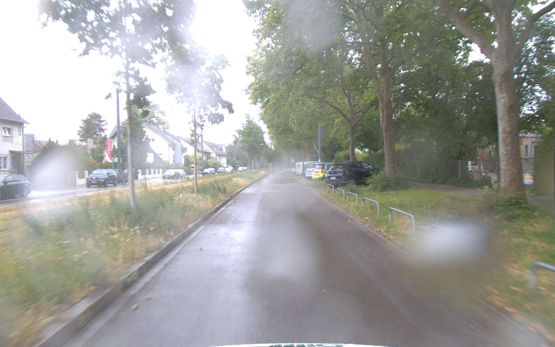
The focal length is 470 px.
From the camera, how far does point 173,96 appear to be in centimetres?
1816

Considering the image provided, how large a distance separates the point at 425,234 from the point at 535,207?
4.17 meters

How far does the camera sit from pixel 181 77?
1632 centimetres

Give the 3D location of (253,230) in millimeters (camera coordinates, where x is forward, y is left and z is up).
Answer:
(10331, 637, -1269)

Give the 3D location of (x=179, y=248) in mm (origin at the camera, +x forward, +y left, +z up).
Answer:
(8332, 1841, -1322)

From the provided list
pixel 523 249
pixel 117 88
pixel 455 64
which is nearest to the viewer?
pixel 523 249

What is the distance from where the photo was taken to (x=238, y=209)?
603 inches

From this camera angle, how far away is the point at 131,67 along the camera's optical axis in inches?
380

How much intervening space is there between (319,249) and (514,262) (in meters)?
3.10

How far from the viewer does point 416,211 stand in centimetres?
1161

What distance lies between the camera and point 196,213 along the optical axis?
489 inches

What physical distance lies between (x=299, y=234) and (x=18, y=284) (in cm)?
604

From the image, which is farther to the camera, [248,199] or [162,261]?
[248,199]

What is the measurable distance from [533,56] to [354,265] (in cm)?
1642

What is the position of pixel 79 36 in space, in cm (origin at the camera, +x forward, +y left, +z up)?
(970, 422, 265)

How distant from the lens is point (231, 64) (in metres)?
17.8

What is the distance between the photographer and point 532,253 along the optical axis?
6.89 m

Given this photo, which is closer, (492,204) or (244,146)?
(492,204)

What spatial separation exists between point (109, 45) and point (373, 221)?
726 cm

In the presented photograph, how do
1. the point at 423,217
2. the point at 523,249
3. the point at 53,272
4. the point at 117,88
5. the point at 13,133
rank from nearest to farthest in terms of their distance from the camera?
the point at 53,272 → the point at 523,249 → the point at 117,88 → the point at 423,217 → the point at 13,133

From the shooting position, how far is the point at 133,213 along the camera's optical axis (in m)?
9.46

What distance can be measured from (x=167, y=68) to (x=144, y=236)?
1113 centimetres

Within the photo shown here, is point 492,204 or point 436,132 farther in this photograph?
point 436,132
